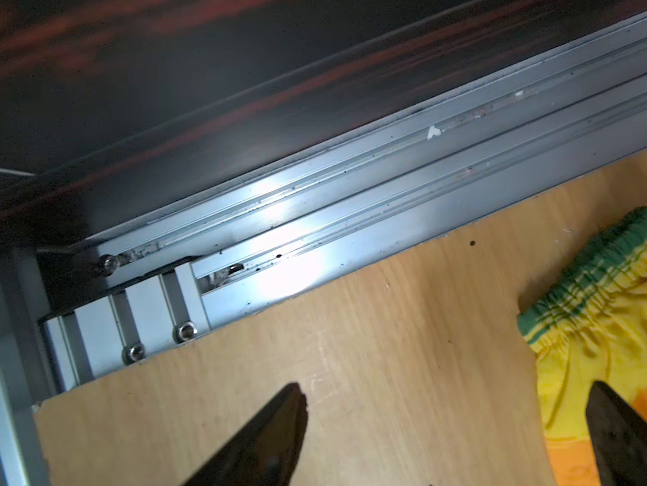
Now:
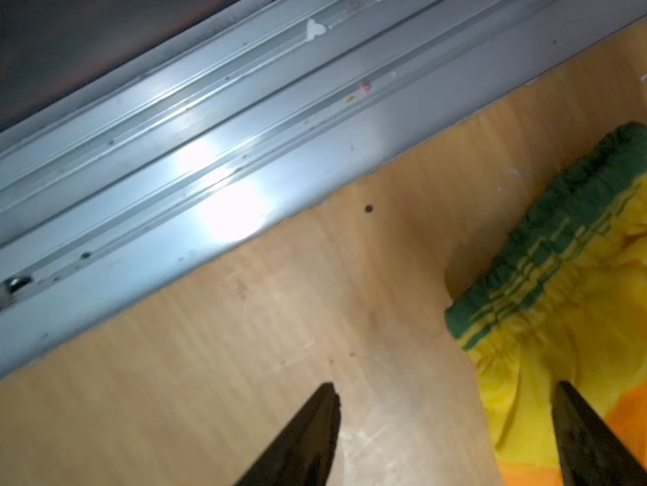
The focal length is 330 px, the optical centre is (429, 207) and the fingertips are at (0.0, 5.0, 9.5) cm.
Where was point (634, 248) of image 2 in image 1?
out of view
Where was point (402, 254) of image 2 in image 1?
[490, 276]
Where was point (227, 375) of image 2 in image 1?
[367, 341]
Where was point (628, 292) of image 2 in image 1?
[642, 314]
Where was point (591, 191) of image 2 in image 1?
[617, 244]
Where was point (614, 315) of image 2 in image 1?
[633, 326]
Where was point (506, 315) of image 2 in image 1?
[560, 318]
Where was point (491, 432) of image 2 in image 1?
[543, 415]
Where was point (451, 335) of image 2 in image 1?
[520, 332]
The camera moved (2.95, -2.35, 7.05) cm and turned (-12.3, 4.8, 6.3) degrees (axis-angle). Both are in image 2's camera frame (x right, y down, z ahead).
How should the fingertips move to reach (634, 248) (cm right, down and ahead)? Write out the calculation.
Match in image 1: out of view, so can't triangulate
Depth by eye ≈ 11.9 cm
Right of the camera = (x - centre x) * depth / focal length = (634 - 429) * 11.9 / 330 = 7.4 cm
Down from the camera = (y - centre y) * depth / focal length = (248 - 207) * 11.9 / 330 = 1.5 cm
From the fingertips = (right, down, depth) - fingertips = (7.4, 1.5, 11.9) - (0.0, 5.0, 9.5) = (7.4, -3.5, 2.4) cm
Would the fingertips close on that exact spot? no
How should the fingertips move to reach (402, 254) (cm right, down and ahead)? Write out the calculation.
Match in image 1: (490, 276)
Lens distortion: small
Without the rotation = (490, 276) rotated by (12.3, -4.8, -6.3) degrees = (464, 199)
Parallax in x = 464 - 402 = 62 px
Pixels from centre = 464 - 429 = 35 px
Depth = (focal length * move right - pixels from centre * move ahead) / parallax = (330 * 2.95 - 35 * 7.05) / 62 = (973.5 - 246.75) / 62 = 726.75 / 62 = 11.7 cm
Right of the camera = (x - centre x) * depth / focal length = (402 - 429) * 11.7 / 330 = -1.0 cm
Down from the camera = (y - centre y) * depth / focal length = (254 - 207) * 11.7 / 330 = 1.7 cm
From the fingertips = (right, down, depth) - fingertips = (-1.0, 1.7, 11.7) - (0.0, 5.0, 9.5) = (-1.0, -3.3, 2.2) cm
Would the fingertips close on that exact spot? no
